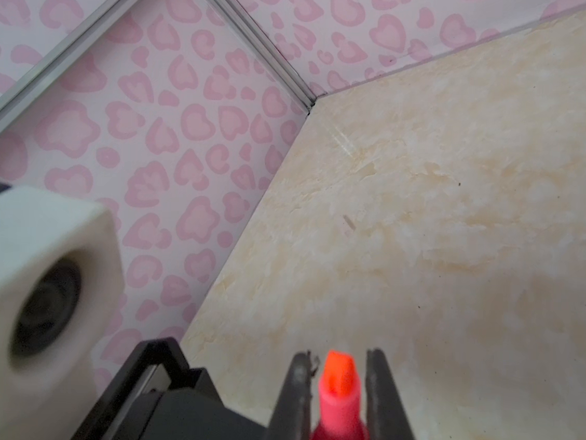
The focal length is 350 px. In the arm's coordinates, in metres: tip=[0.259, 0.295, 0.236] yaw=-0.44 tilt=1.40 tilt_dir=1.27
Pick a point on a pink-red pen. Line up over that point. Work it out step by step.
Pink-red pen: pixel (337, 433)
Where the gripper would land: (330, 374)
Gap right in the image ≈ 0.015 m
Gap up in the image ≈ -0.020 m
Image right, in the arm's axes = (cos(yaw), sin(yaw)) = (cos(-0.44), sin(-0.44)) = (0.905, -0.426)
Image up, in the arm's axes = (-sin(yaw), cos(yaw)) = (0.426, 0.905)
Move = gap right × image right + gap up × image up = 0.015 × (0.905, -0.426) + (-0.020) × (0.426, 0.905) = (0.005, -0.024) m
New position = tip + move = (0.259, 0.295) + (0.005, -0.024) = (0.264, 0.271) m
Distance to move = √(0.005² + (-0.024)²) = 0.025 m
Already lined up (within 0.02 m)? 0.025 ≥ 0.02, so no
